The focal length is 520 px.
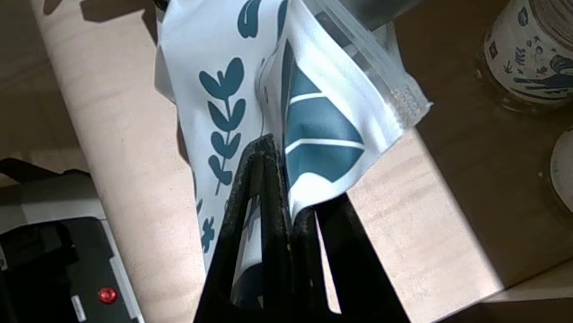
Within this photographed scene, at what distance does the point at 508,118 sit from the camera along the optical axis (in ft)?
1.18

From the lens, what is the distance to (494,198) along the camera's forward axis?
0.35m

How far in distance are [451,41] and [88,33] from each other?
25.8cm

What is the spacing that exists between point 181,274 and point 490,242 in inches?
7.75

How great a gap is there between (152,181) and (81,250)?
1.989 ft

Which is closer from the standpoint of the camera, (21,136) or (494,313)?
(494,313)

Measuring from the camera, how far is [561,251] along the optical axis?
0.34 meters

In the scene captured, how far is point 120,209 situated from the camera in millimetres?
336

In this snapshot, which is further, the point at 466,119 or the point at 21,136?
the point at 21,136

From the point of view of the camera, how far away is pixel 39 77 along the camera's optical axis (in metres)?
1.24

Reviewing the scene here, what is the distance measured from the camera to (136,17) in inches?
14.51

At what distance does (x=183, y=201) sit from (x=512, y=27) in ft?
0.74

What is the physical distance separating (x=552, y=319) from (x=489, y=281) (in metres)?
0.08

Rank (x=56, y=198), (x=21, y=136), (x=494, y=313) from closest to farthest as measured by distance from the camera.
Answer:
(x=494, y=313), (x=56, y=198), (x=21, y=136)

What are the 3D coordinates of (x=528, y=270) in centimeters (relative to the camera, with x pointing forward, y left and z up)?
(33.5, -15.0, -6.8)

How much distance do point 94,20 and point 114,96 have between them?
0.06m

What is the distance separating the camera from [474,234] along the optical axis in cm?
33.9

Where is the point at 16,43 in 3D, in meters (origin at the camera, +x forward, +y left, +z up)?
(1.268, 0.695, 0.304)

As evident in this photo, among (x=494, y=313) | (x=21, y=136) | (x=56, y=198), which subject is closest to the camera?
(x=494, y=313)

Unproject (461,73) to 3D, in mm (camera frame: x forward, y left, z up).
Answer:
(367, -119, 60)

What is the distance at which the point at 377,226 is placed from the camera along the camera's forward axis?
336 millimetres

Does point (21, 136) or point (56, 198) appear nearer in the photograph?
point (56, 198)

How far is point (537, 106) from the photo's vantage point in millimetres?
346
